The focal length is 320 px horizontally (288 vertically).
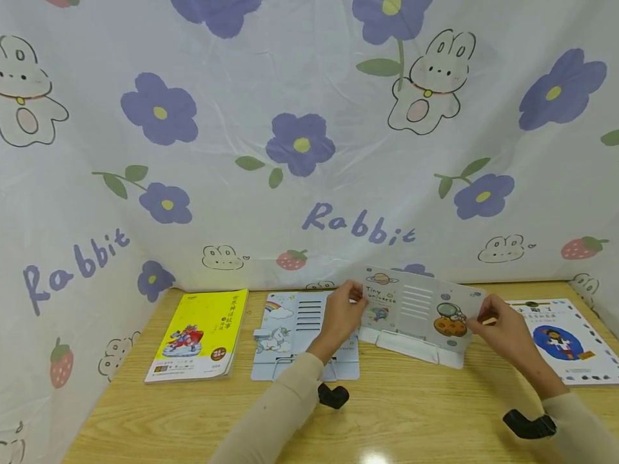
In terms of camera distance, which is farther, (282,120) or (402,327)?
(402,327)

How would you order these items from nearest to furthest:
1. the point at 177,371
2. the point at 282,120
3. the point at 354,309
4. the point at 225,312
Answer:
the point at 282,120 → the point at 354,309 → the point at 177,371 → the point at 225,312

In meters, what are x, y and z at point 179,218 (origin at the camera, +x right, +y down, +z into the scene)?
(-0.265, -0.031, 0.657)

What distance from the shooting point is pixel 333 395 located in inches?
18.96

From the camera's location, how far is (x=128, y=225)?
68.7cm

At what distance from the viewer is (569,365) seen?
1.803 ft

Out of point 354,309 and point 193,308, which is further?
point 193,308

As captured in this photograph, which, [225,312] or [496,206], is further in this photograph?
[225,312]

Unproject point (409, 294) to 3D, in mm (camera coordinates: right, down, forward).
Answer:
(186, 128, 579)

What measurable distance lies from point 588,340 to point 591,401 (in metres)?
0.134

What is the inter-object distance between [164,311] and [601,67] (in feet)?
3.129

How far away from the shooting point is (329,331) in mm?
530

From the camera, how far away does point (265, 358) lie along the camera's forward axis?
2.072ft

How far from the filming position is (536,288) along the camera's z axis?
72.1 cm

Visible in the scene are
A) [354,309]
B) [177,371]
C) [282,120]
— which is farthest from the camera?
[177,371]

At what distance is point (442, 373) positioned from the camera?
0.578m

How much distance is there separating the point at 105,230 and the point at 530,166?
2.609 ft

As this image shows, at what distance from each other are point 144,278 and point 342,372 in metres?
0.507

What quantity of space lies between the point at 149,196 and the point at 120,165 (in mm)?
77

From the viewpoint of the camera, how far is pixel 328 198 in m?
0.600

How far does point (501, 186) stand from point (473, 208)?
64 mm

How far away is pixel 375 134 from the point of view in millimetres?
514

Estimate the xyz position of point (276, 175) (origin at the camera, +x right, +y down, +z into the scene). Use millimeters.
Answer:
(-58, -112, 563)
